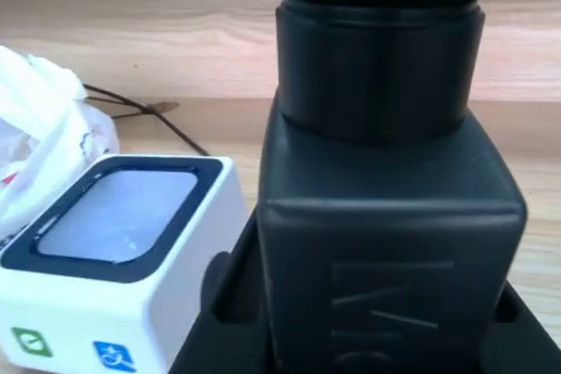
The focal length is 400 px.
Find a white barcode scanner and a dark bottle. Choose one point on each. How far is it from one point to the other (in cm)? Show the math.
White barcode scanner: pixel (86, 291), depth ~ 16.6 cm
Dark bottle: pixel (391, 210), depth ~ 5.4 cm
Offset in the image plane ~ 11.1 cm
Depth offset = 16.6 - 5.4 = 11.2 cm
Distance = sqrt(offset in the image plane**2 + depth offset**2) = sqrt(11.1**2 + 11.2**2) = 15.8 cm
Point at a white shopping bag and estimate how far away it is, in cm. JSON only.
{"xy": [19, 133], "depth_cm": 44.4}
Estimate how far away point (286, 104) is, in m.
0.068
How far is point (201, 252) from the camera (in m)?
0.196
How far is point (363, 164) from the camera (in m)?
0.060
